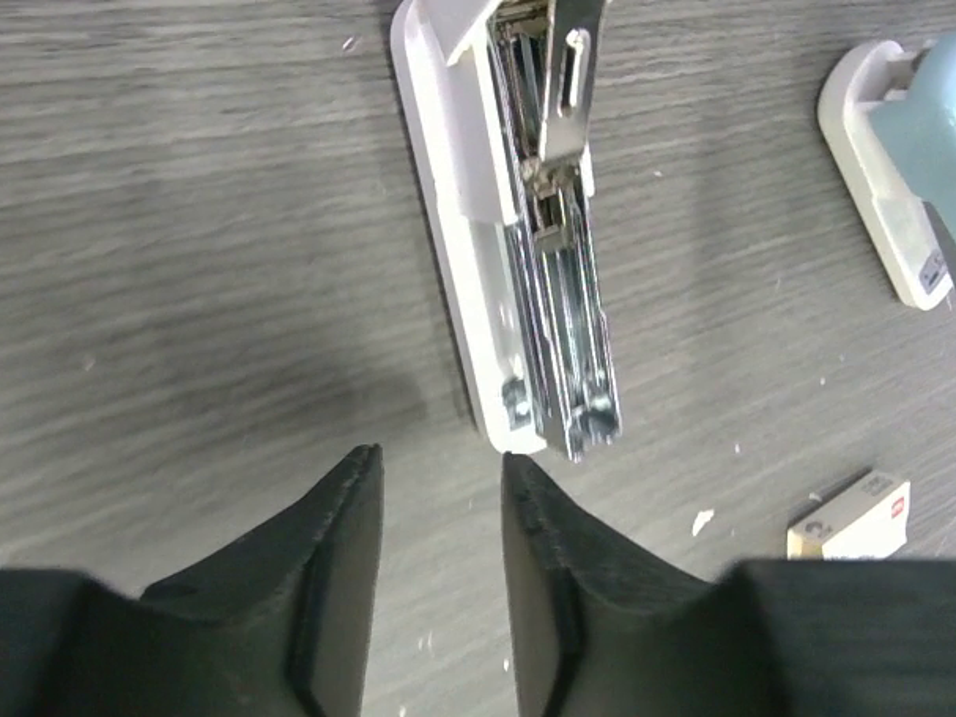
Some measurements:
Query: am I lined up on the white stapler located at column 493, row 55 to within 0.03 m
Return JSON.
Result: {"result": false}
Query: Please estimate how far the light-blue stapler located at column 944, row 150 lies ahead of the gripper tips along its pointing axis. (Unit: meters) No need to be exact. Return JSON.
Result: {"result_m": 0.08}
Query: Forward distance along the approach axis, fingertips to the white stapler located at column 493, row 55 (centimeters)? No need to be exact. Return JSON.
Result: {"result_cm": 3}
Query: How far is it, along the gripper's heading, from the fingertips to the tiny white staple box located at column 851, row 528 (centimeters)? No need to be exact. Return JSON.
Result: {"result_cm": 4}
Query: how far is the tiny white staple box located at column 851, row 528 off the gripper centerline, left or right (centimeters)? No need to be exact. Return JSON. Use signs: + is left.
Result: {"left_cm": -15}
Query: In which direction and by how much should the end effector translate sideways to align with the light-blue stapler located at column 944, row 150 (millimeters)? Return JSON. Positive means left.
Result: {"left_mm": -132}
